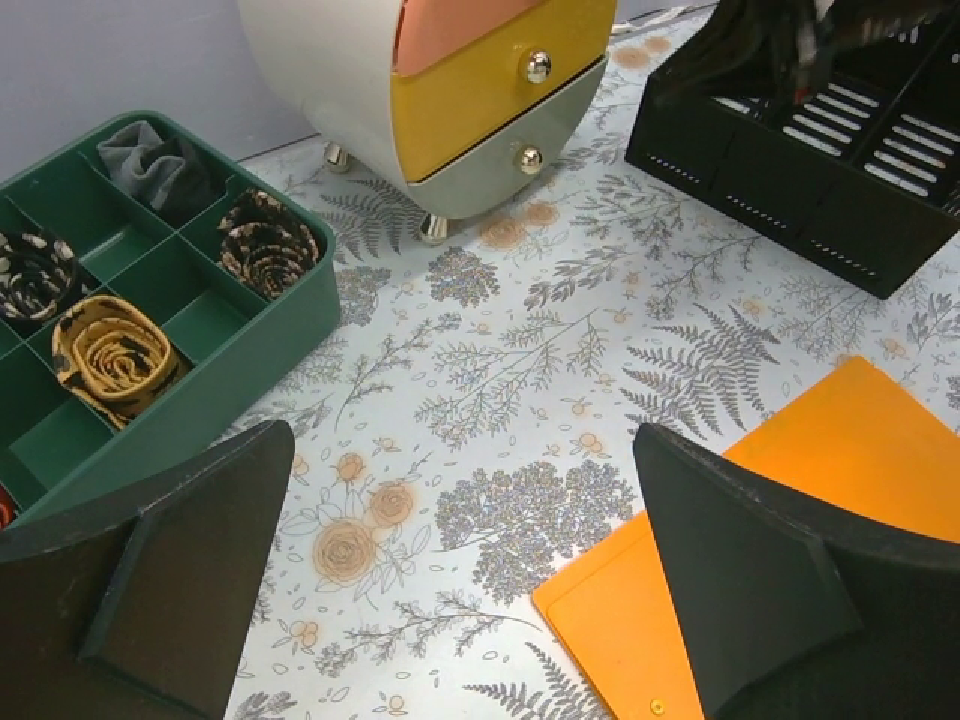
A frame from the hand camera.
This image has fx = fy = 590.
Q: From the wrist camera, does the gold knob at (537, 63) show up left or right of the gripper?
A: Right, as far as I can tell.
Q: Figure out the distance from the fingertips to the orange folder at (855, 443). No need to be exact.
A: 37 cm away.
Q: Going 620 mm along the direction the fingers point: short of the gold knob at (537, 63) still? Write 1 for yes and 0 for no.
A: 0
